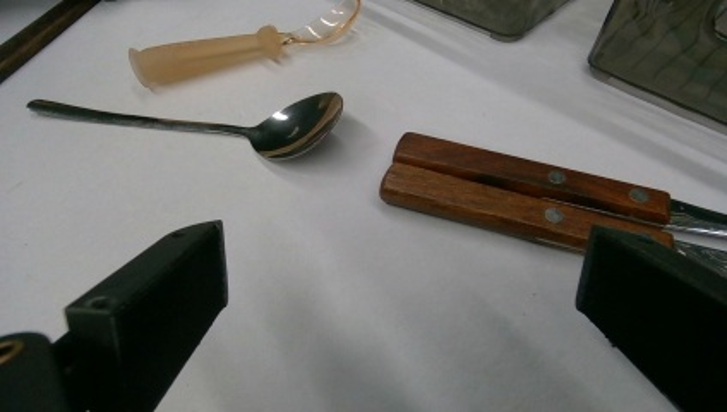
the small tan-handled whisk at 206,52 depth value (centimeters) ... 20
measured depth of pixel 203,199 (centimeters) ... 16
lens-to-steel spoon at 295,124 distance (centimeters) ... 16
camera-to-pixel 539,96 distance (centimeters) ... 17
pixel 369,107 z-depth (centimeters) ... 18
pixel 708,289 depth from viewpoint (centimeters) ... 6
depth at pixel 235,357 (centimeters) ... 12
